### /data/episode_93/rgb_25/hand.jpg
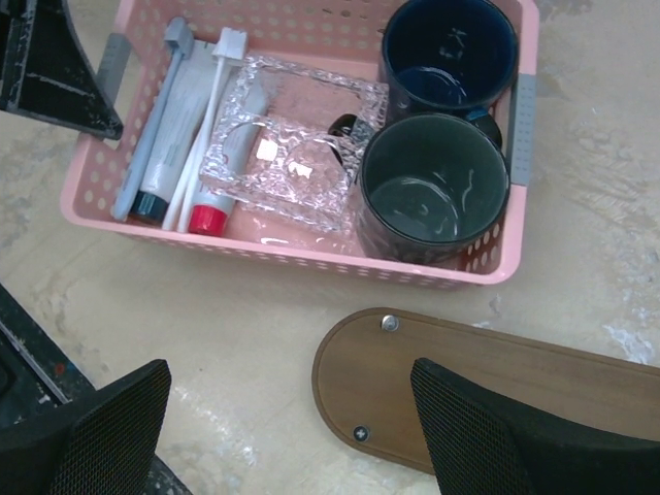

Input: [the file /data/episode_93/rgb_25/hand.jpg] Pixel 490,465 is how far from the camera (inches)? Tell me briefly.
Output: 3.5 inches, roughly.
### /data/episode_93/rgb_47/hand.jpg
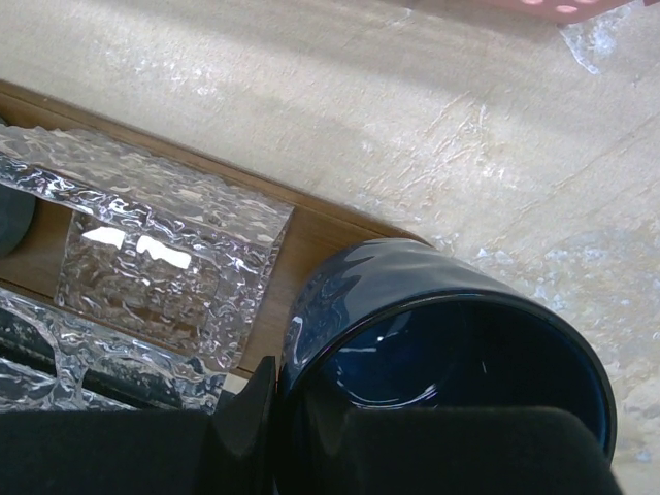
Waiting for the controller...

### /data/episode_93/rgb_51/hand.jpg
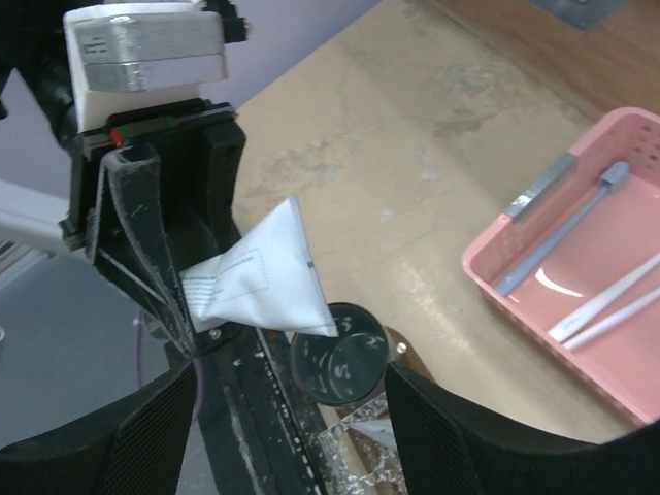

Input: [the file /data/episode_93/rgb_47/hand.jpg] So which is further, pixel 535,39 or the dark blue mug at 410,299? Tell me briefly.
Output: Pixel 535,39 is farther.
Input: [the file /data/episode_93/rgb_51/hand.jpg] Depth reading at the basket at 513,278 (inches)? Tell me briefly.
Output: The camera is 18.2 inches from the basket at 513,278.
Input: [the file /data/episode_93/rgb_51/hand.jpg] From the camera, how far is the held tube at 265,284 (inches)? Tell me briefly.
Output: Approximately 6.4 inches.
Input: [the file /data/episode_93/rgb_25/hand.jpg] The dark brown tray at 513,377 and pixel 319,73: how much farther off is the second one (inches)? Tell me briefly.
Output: That's about 2.8 inches.
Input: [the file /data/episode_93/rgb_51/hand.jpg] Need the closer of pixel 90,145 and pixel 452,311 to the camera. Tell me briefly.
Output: Pixel 90,145 is nearer.
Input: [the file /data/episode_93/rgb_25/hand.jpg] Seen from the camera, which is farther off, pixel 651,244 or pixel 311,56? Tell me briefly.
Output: Pixel 311,56 is deeper.
